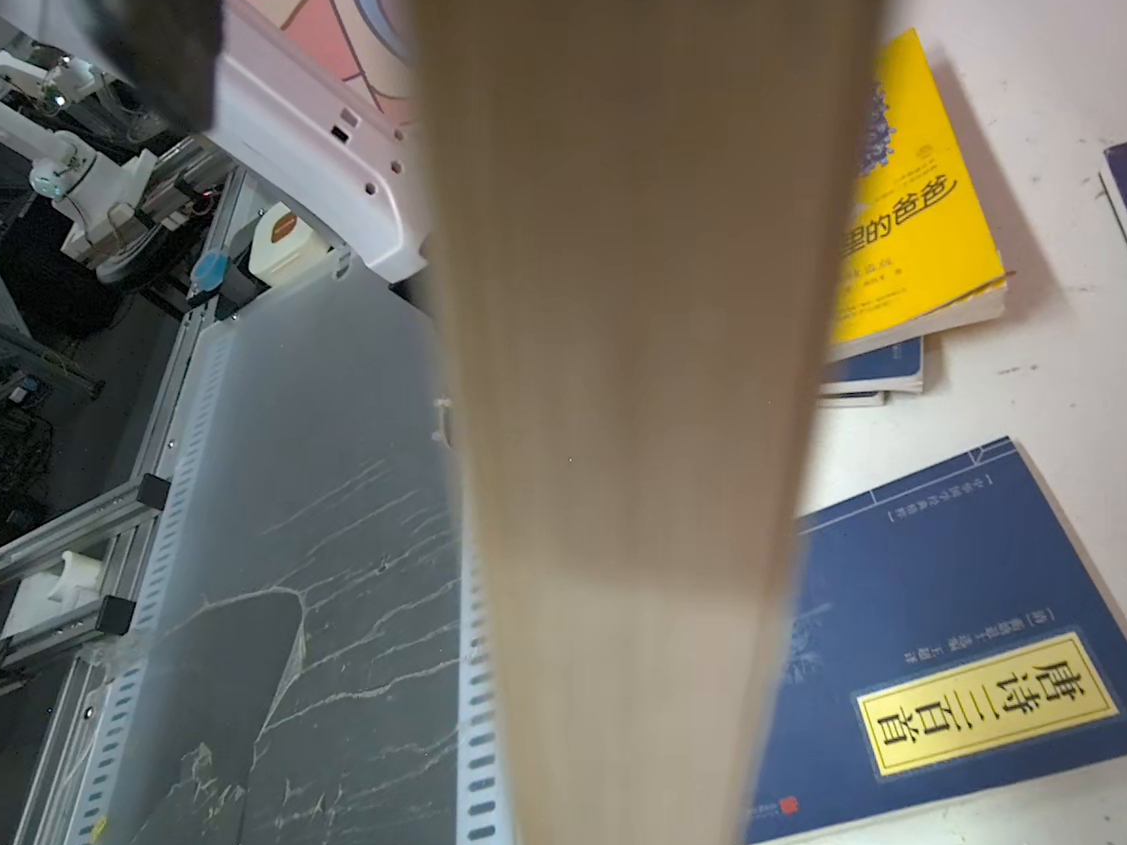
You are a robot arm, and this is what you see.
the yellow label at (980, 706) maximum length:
9 cm
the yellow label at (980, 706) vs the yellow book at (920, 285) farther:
the yellow book
